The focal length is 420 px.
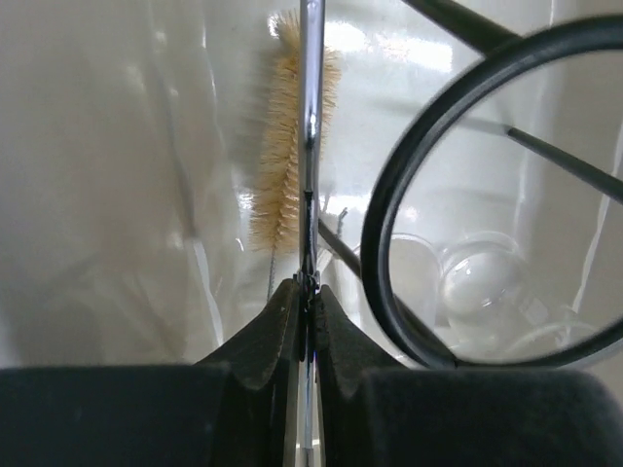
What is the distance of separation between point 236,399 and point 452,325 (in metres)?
0.243

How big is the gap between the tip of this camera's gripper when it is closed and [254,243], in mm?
72

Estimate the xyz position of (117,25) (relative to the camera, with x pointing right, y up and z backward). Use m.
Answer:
(-0.076, 0.082, -0.165)

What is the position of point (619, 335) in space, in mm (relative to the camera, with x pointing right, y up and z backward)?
(78, -26, -105)

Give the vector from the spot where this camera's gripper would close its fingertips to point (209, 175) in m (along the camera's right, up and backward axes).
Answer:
(-0.046, 0.046, -0.047)

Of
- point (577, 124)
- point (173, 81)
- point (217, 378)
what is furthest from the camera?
point (577, 124)

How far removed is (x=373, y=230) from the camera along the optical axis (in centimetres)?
8.7

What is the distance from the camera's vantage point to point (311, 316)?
4.70 inches

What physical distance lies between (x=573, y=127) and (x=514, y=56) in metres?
0.156

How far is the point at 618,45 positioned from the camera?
7.2 cm

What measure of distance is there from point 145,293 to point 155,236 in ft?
0.114

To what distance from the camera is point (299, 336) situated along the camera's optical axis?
0.353ft

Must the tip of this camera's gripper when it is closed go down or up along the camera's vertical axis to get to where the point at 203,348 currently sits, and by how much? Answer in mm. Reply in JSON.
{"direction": "down", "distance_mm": 48}

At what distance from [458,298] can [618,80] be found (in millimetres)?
134

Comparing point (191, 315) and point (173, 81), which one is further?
point (191, 315)

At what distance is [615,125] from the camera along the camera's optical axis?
0.182 metres

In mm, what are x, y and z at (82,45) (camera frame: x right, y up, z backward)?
(-91, 75, -166)

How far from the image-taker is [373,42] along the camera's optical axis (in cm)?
18.0

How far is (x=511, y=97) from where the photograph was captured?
7.84 inches

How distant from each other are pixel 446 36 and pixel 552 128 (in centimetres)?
7.3

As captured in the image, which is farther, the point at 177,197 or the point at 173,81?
the point at 177,197

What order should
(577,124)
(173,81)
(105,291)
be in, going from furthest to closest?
1. (105,291)
2. (577,124)
3. (173,81)

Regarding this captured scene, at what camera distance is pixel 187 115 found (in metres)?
0.183

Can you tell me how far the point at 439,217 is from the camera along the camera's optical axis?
224mm

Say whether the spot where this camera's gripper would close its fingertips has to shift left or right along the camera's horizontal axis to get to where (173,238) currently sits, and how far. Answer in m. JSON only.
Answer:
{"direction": "left", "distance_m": 0.067}

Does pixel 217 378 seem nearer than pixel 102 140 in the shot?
Yes

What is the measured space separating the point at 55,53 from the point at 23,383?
176 millimetres
